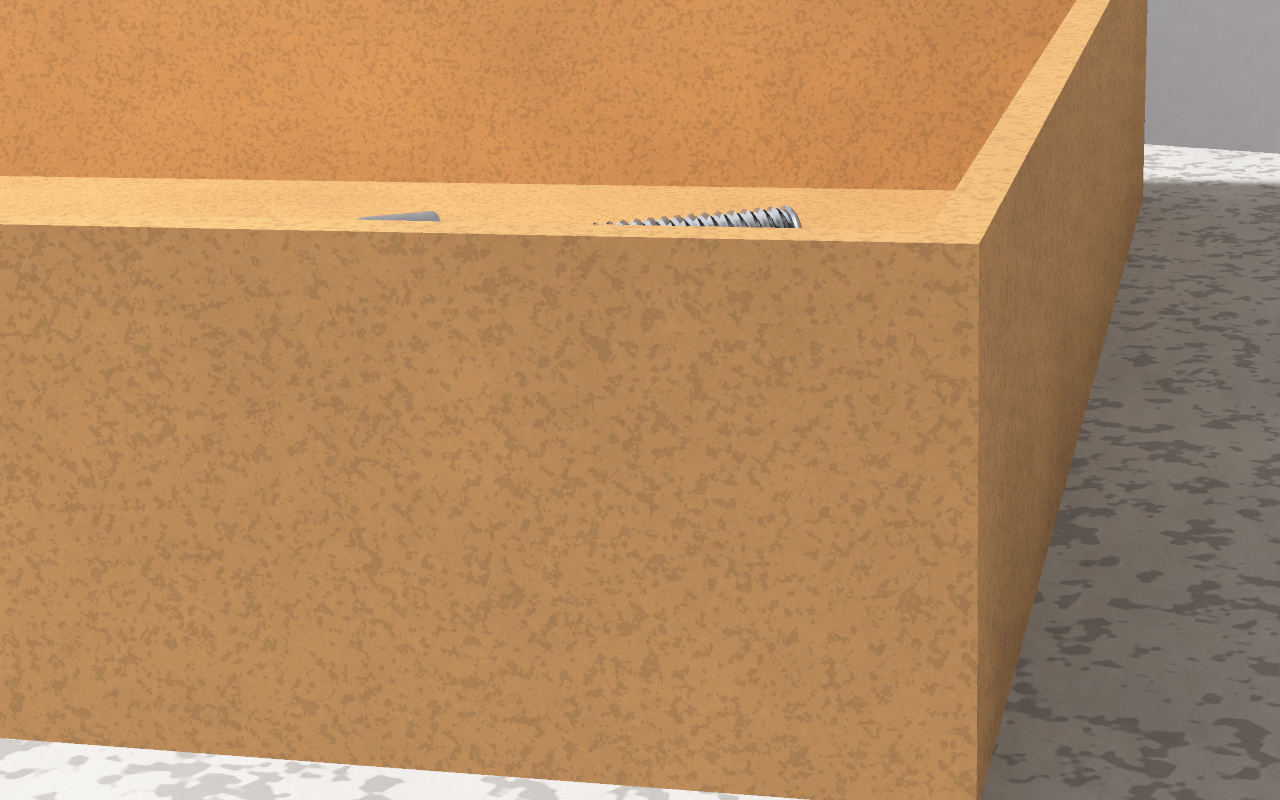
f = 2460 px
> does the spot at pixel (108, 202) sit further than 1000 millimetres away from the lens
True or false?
False.
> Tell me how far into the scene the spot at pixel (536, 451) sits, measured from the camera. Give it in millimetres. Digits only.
319
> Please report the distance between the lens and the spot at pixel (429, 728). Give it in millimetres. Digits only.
334
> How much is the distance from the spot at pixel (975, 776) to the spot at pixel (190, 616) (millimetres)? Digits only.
109
